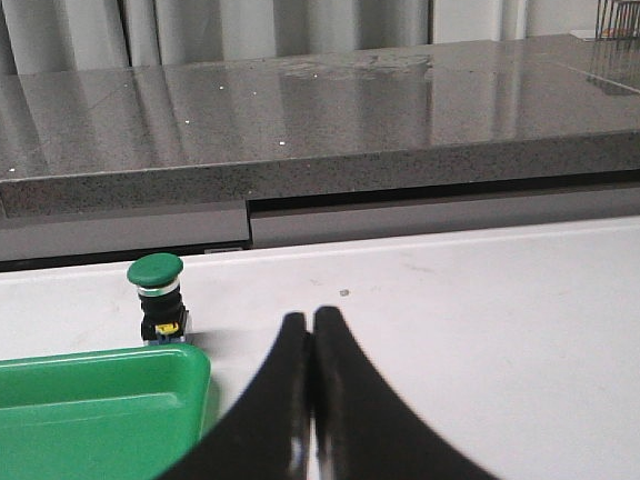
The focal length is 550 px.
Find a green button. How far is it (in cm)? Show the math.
Position in the image: (157, 298)
Opposite edges: (153, 255), (162, 342)
Span in the image = √((162 - 153)² + (342 - 255)²) = 87 px
True span ≈ 6.3 cm
Depth = focal length × true span / span in the image = 550 × 6.3 / 87 = 39.8 cm
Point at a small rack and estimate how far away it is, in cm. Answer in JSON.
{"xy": [631, 13], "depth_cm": 105.6}
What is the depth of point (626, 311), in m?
0.43
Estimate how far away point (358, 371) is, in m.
0.09
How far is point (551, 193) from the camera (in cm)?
56.5
